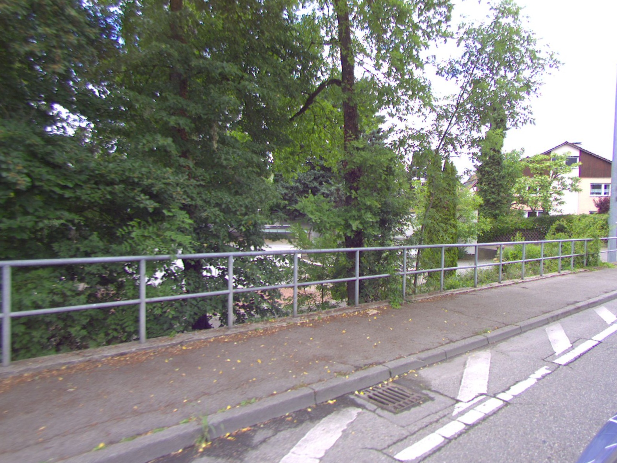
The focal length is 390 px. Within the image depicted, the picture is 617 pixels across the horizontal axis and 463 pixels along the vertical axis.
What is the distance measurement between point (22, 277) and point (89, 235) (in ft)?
2.73

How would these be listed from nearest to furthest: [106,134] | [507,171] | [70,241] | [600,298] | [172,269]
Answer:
[70,241] < [172,269] < [106,134] < [600,298] < [507,171]

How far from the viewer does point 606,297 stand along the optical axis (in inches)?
324

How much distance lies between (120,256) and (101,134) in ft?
10.9

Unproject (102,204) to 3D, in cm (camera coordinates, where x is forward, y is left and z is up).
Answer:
(515, 274, 34)

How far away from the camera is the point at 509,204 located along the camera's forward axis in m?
35.7

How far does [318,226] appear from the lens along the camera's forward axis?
673 centimetres

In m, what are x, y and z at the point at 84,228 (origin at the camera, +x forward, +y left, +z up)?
(5.00, 2.88, 0.03)

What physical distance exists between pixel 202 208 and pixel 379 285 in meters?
4.33

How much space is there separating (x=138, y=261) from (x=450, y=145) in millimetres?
7113

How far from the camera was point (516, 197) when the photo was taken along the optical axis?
1388 inches

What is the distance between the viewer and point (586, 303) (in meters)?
7.49

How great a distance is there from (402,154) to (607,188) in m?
40.0

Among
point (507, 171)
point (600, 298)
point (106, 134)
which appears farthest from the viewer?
point (507, 171)

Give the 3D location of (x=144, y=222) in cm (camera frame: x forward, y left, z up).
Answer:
(564, 239, 13)

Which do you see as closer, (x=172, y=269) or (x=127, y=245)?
(x=127, y=245)

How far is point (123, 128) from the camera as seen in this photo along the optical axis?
6.68 m

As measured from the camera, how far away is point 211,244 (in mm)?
5698

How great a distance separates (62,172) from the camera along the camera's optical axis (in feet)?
13.7

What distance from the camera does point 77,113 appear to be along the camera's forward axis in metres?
4.89

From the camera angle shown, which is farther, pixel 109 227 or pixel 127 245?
pixel 109 227

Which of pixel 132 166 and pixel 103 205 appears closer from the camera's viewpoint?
pixel 103 205

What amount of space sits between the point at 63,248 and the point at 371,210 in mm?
4655
